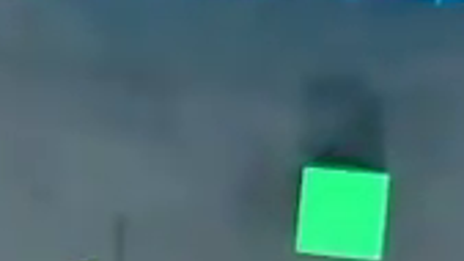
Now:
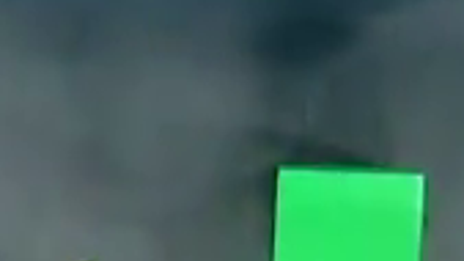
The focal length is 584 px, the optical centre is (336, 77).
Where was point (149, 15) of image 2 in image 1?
[233, 64]
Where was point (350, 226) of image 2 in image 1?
[344, 201]
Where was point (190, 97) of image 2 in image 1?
[258, 118]
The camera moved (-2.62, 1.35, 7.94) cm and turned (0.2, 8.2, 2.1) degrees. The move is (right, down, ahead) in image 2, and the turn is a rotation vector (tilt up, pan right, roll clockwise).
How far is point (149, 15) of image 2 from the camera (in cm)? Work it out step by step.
Match in image 1: (233, 64)
Lens distortion: too large to triangulate
Estimated depth ≈ 14.1 cm
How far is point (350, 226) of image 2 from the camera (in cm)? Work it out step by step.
Match in image 1: (344, 201)
Lens distortion: small
Without the rotation = (344, 201) rotated by (-0.2, -8.2, -2.1) degrees = (265, 205)
Shift in x = 265 − 350 = -85 px
Pixels from centre = 265 − 336 = -71 px
Depth = (focal length × move right − pixels from centre × move ahead) ÷ shift = (584 × (-2.62) − (-71) × 7.94) ÷ (-85) = (-1530.08 − (-563.74)) ÷ (-85) = -966.34 ÷ (-85) = 11.4 cm
